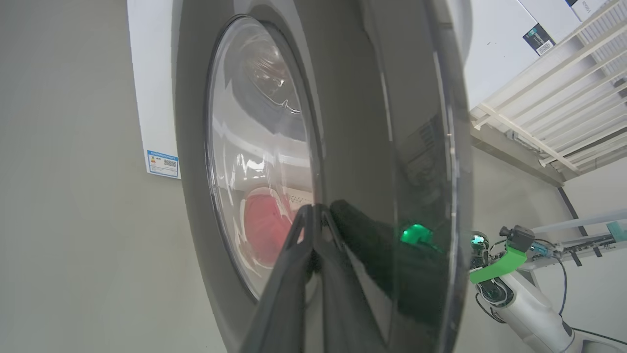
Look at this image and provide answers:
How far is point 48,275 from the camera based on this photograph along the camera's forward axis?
0.49 m

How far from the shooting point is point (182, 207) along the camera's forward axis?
708 mm

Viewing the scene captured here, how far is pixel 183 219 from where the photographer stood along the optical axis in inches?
27.17
